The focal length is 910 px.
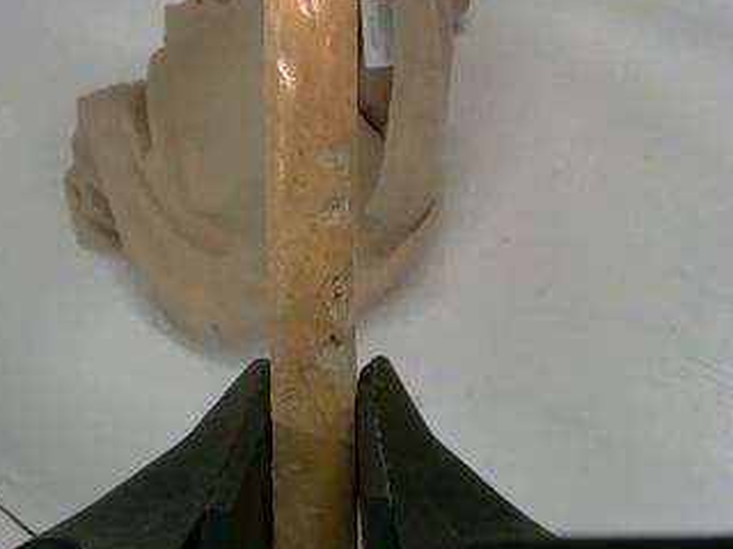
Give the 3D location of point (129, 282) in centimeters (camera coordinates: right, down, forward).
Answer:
(-13.9, 0.5, 53.1)

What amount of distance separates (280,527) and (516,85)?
1.395 ft

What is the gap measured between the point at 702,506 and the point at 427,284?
0.168m

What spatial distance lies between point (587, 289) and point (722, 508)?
11.7cm

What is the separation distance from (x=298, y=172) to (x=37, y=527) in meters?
0.436

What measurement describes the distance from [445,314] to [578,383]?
2.96 inches

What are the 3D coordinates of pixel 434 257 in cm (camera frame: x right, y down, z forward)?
(3.5, -0.9, 47.7)

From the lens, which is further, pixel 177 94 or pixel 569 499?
pixel 177 94

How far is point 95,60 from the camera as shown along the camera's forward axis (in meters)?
0.616

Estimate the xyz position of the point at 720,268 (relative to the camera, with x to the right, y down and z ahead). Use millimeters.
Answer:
(168, -3, 430)

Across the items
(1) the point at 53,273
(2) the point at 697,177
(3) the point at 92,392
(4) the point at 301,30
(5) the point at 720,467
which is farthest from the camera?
(1) the point at 53,273

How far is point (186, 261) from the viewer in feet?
1.501

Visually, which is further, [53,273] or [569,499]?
[53,273]

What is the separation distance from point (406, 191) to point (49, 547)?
36.2 centimetres

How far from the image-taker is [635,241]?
1.468 ft

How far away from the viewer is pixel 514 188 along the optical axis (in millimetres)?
479

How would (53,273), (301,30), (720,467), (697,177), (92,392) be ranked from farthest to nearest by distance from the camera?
1. (53,273)
2. (92,392)
3. (697,177)
4. (720,467)
5. (301,30)

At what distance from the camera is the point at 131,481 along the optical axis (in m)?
0.093

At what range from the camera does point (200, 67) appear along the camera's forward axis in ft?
1.577

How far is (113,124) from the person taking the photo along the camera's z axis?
473 mm

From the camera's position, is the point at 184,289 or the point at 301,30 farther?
the point at 184,289

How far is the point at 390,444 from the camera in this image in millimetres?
102

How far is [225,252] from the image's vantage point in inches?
17.66
